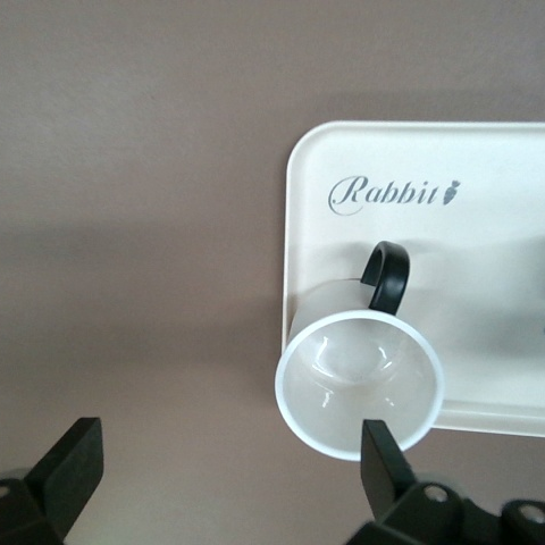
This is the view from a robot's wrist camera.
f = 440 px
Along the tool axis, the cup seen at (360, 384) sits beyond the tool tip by 17.4 centimeters.
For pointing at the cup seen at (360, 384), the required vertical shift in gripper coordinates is down.
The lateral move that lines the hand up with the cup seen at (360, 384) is 8.8 centimeters to the right.
